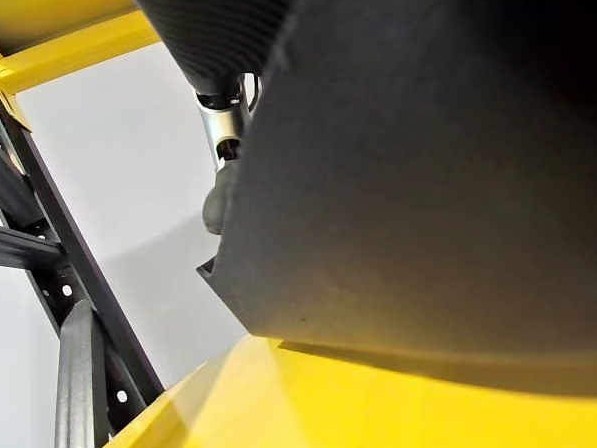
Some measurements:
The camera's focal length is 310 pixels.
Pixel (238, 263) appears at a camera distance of 4in.
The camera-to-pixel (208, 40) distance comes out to 3in.
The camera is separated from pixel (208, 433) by 4in.
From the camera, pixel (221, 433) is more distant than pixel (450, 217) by 1in.
